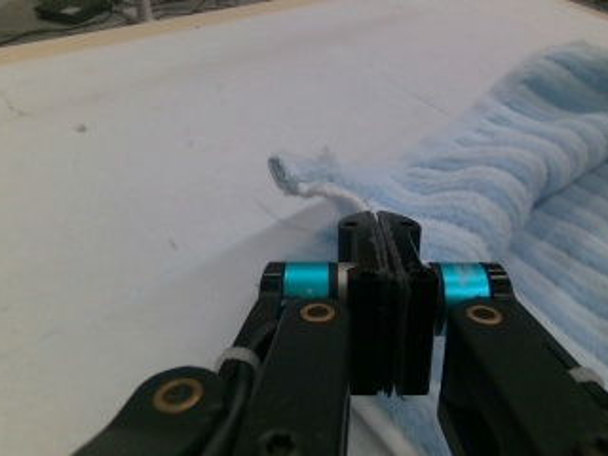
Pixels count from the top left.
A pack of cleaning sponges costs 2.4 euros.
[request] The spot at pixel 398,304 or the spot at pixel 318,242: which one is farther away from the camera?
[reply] the spot at pixel 318,242
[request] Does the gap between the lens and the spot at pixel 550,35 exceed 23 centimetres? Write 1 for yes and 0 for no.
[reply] 1
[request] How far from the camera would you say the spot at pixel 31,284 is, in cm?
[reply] about 15.8 centimetres
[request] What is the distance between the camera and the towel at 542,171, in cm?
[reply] about 19.2 centimetres
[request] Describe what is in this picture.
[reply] A black robot gripper with shiny teal parts is closed at the edge of a light blue ribbed towel on a white surface.
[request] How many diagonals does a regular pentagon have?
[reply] A regular pentagon has five diagonals.
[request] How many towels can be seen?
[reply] Just one.
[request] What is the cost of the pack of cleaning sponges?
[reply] The pack of cleaning sponges costs 2.4 euros.
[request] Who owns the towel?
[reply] I can't tell from the photo who owns the towel.
